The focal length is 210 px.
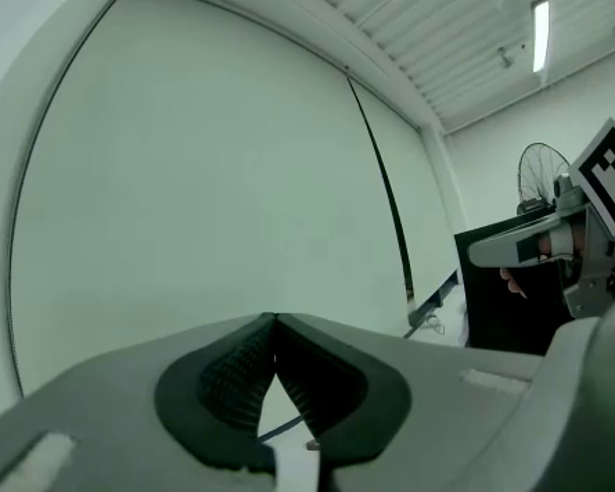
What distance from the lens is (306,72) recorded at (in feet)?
3.499

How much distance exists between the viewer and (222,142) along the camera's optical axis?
0.613 m

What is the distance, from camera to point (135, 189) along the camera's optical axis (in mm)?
418

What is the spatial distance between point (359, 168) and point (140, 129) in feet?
3.643

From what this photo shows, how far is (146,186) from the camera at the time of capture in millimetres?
438

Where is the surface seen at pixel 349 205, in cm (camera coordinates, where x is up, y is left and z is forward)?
(19.8, -21.5, 104.1)

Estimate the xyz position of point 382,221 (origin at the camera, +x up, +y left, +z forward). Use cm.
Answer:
(14.3, -45.8, 125.4)

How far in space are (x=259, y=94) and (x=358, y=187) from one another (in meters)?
0.701

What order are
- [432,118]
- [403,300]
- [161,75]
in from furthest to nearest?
[432,118]
[403,300]
[161,75]

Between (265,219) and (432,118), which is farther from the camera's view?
(432,118)

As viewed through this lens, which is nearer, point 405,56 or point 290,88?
point 290,88

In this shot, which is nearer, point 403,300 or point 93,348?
point 93,348

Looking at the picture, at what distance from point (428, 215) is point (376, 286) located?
1.292 metres

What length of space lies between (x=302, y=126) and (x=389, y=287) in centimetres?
98.0

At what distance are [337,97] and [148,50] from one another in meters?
1.176

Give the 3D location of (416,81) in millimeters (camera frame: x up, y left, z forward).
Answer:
(2000, -1471, 2074)

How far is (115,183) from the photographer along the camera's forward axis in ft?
1.257

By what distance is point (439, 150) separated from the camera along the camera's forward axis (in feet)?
8.401

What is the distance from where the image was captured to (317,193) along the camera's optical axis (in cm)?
89.4

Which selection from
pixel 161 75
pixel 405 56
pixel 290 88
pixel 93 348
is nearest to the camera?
pixel 93 348

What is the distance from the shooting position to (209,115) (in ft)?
1.936

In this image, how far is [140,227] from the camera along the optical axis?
0.424 metres

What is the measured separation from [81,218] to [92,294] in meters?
0.186
